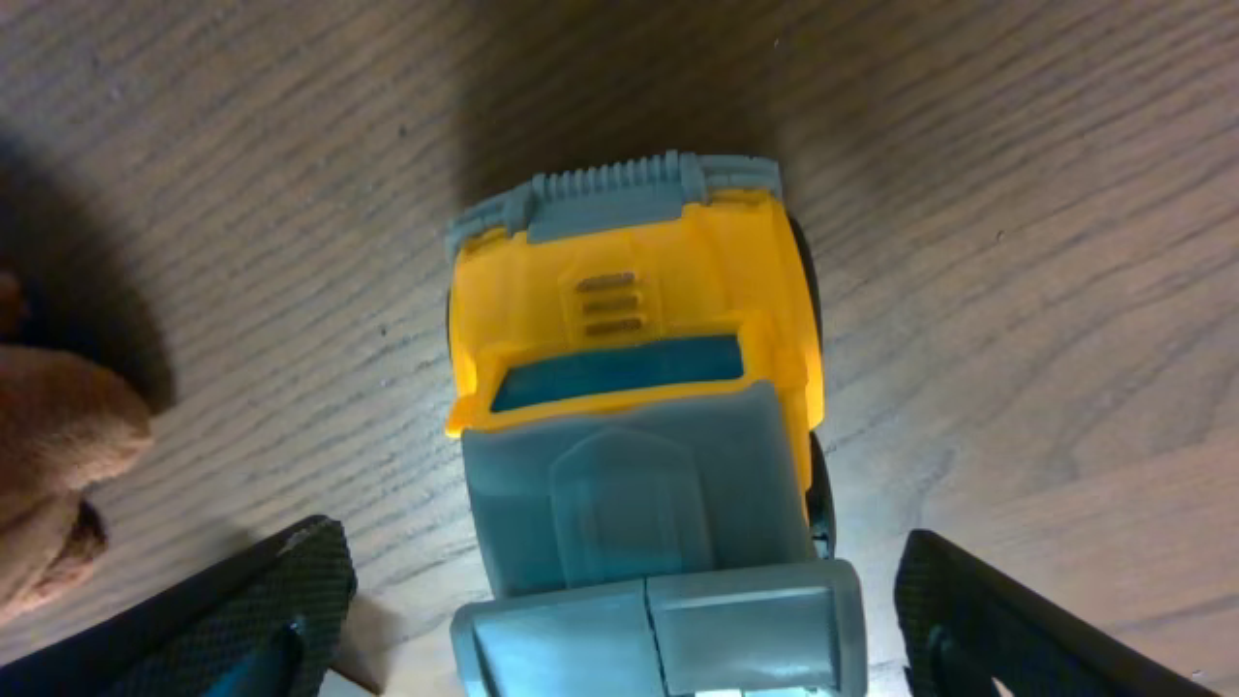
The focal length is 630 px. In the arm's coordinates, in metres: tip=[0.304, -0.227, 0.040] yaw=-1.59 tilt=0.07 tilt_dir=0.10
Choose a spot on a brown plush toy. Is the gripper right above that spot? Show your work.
Brown plush toy: pixel (74, 417)
Where the gripper would land: (612, 576)
Gap right in the picture ≈ -0.110 m
Gap up in the picture ≈ 0.008 m
Picture right, in the arm's axes = (cos(yaw), sin(yaw)) = (cos(-1.59), sin(-1.59)) = (-0.019, -1.000)
Picture up, in the arm's axes = (-sin(yaw), cos(yaw)) = (1.000, -0.019)
Move = gap right × picture right + gap up × picture up = -0.110 × (-0.019, -1.000) + 0.008 × (1.000, -0.019) = (0.010, 0.110) m
New position = tip + move = (0.304, -0.227) + (0.010, 0.110) = (0.314, -0.117) m
Distance to move = √(0.010² + 0.110²) = 0.110 m
Lined up (within 0.02 m)? 0.110 ≥ 0.02, so no
